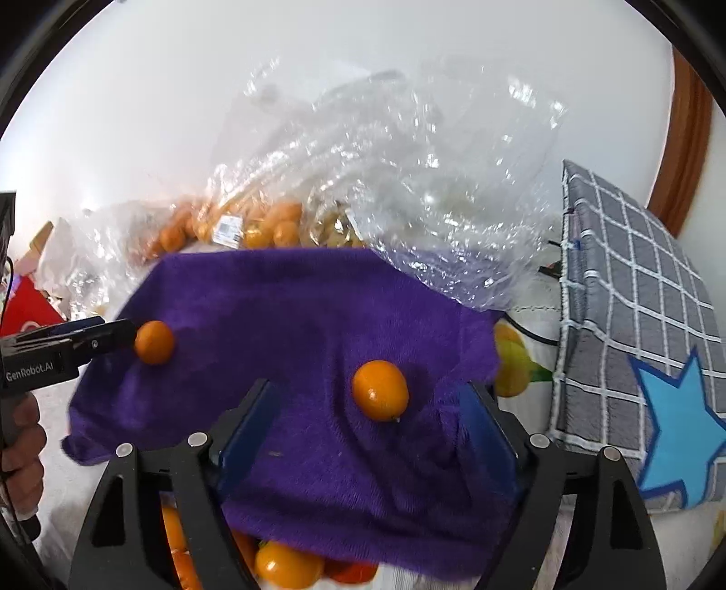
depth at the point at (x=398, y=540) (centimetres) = 9.2
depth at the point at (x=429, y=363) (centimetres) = 18.3
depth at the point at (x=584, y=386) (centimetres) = 14.1
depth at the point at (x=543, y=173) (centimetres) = 29.6
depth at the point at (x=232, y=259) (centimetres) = 24.6
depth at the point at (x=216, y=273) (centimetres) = 25.1
